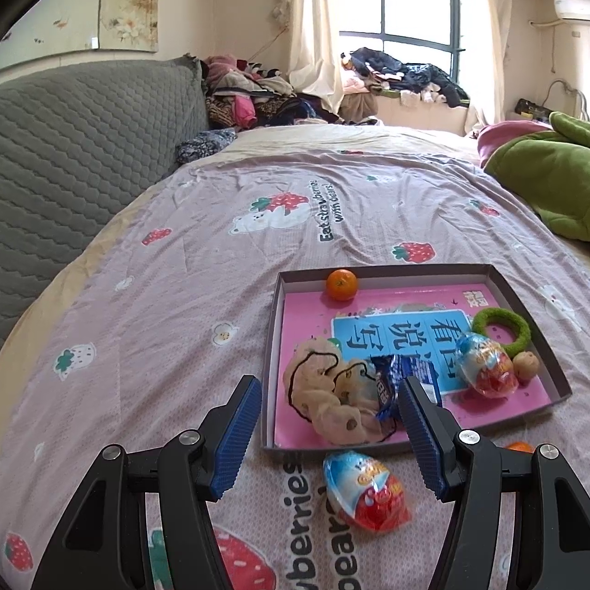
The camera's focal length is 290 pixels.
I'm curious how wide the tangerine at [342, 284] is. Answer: I'd put it at 3.9 centimeters.
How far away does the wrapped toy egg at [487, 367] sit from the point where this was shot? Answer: 22.3 centimeters, roughly.
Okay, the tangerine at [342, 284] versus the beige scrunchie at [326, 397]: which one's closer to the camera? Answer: The beige scrunchie sits closer.
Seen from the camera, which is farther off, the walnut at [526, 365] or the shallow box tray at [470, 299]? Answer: The shallow box tray sits farther back.
